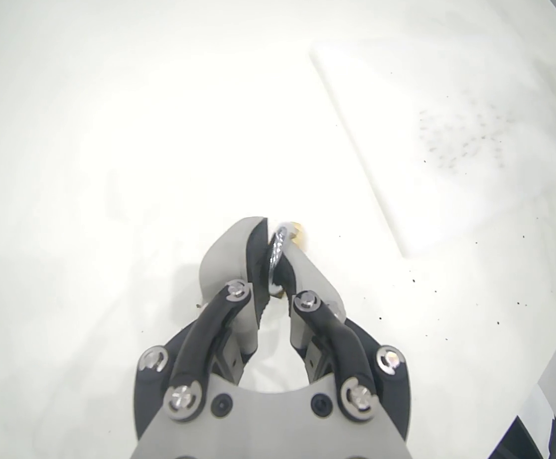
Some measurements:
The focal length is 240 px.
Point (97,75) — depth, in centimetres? Its depth is about 16.7 centimetres.
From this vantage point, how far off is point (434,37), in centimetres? Depth: 24.9 centimetres.
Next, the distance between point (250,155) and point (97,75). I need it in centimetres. I get 12.5 centimetres.
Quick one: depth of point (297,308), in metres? Approximately 0.079 metres.
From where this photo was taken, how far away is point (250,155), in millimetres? Roughly 180 millimetres from the viewpoint.
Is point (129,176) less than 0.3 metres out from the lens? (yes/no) yes
